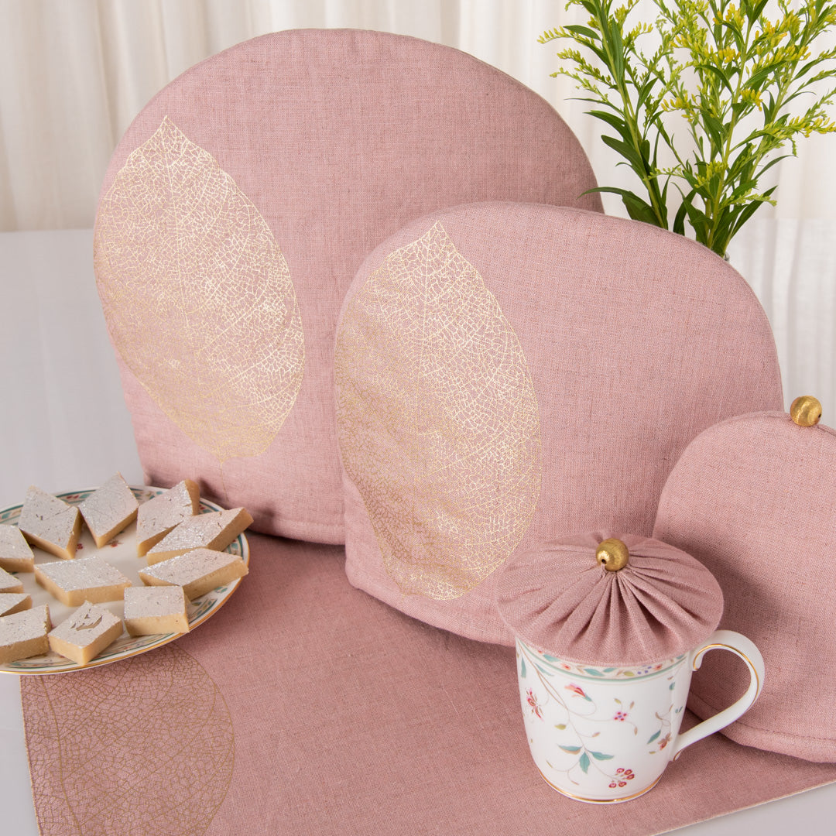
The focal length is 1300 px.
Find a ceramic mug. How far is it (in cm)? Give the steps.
Pixel: (617, 717)
Endpoints: (529, 741), (762, 680)
Size in pixels = √((762 − 529)² + (741 − 680)²) = 241 px
Actual size ≈ 11.1 cm
Depth = focal length × actual size / size in pixels = 1300 × 11.1 / 241 = 59.9 cm
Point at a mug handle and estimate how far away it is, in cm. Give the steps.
Pixel: (734, 708)
Endpoints: (674, 760), (745, 638)
Size in pixels = √((745 − 674)² + (760 − 638)²) = 141 px
Actual size ≈ 6.4 cm
Depth = focal length × actual size / size in pixels = 1300 × 6.4 / 141 = 59.0 cm
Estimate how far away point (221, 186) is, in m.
0.767
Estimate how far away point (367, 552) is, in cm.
76.9
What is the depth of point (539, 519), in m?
0.687
